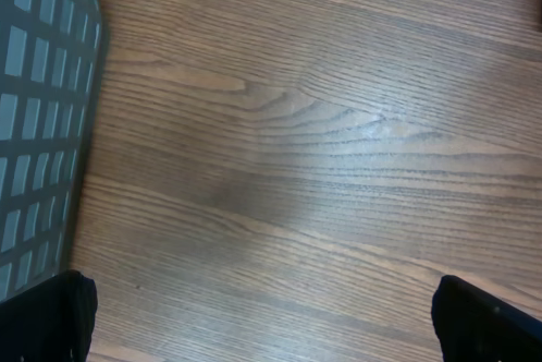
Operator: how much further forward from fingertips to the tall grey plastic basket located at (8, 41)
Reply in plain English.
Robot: I'd say 13.0 cm.
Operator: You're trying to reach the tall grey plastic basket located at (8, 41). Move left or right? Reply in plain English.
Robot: left
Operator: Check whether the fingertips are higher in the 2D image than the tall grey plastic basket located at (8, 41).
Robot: No.
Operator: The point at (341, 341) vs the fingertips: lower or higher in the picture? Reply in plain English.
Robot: In the picture, the point at (341, 341) appears lower than the fingertips.
